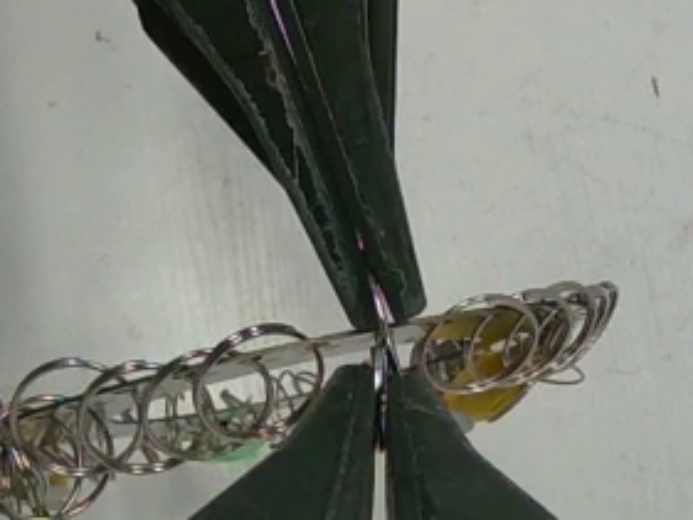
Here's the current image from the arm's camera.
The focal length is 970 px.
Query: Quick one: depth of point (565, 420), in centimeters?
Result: 44 cm
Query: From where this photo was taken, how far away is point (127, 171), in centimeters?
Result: 43 cm
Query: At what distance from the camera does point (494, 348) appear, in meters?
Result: 0.17 m
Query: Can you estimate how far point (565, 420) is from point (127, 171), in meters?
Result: 0.23 m
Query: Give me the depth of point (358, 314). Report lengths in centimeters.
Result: 15 cm
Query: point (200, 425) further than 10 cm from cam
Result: Yes
